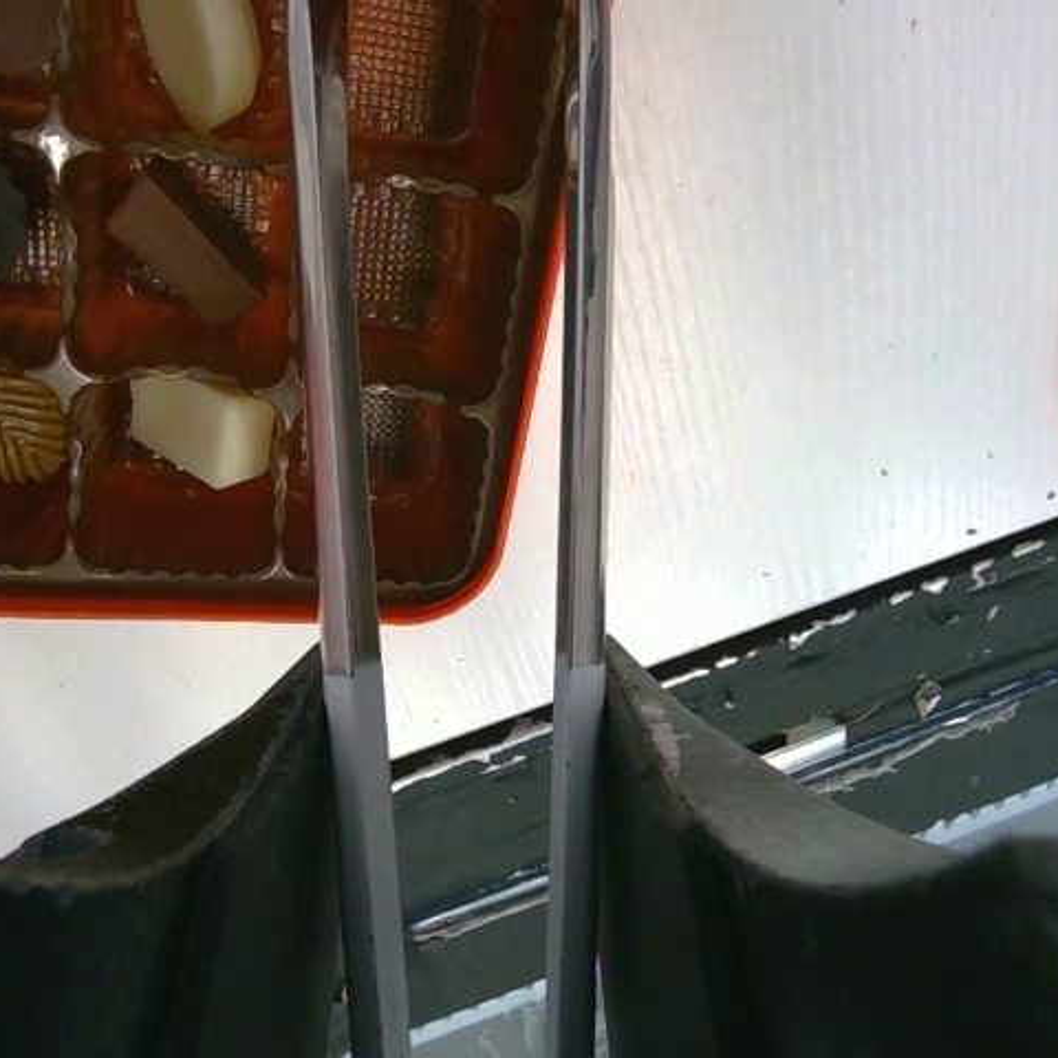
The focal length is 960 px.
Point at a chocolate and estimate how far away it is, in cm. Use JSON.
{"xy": [195, 254], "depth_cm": 19.9}
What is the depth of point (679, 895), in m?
0.072
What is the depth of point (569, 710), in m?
0.115
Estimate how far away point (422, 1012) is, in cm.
35.4
